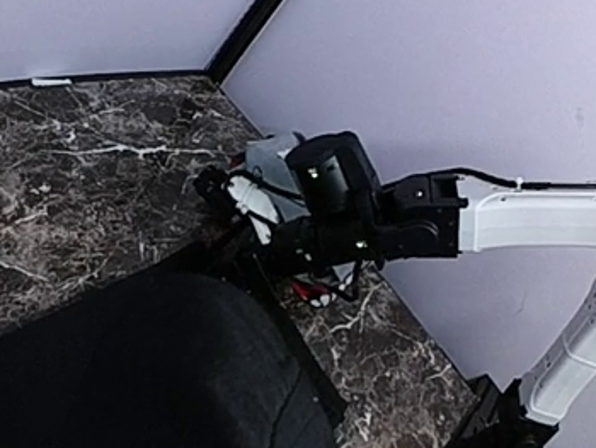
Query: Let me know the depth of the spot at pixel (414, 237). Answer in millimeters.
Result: 528
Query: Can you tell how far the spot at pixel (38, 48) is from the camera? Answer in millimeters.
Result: 702
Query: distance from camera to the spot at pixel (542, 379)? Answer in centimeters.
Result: 63.1
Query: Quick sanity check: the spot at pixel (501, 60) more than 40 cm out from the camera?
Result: yes
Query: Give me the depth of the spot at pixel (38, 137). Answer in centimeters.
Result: 64.6
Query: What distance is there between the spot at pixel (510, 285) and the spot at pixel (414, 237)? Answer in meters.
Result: 0.445
